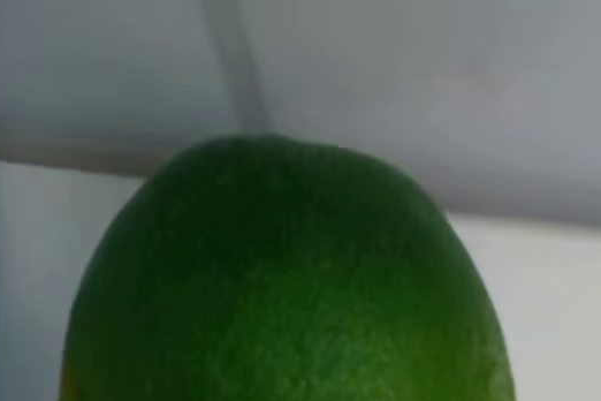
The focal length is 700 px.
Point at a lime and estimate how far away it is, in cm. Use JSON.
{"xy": [288, 358], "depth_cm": 7.4}
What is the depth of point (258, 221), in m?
0.082
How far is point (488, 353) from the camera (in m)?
0.088
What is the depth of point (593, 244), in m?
0.241
